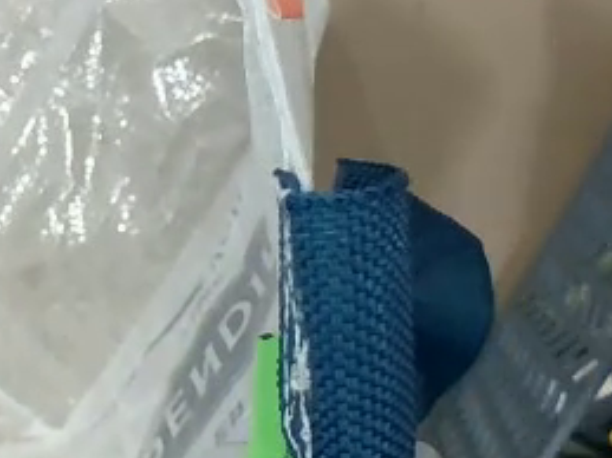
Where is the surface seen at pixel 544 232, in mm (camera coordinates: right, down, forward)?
(113, 2, 393)

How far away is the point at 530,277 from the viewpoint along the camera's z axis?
0.39 metres

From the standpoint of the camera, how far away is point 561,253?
37.4 cm

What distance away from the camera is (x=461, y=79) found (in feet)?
1.23

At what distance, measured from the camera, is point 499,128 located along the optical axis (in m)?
0.38

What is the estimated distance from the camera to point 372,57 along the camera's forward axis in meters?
0.37

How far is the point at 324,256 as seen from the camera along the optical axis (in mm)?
95

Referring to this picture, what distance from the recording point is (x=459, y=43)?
1.217 ft

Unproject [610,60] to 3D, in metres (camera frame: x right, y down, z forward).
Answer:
(0.143, -0.077, 0.376)

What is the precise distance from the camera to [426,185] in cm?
38.5

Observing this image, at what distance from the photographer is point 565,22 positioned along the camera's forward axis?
371 millimetres
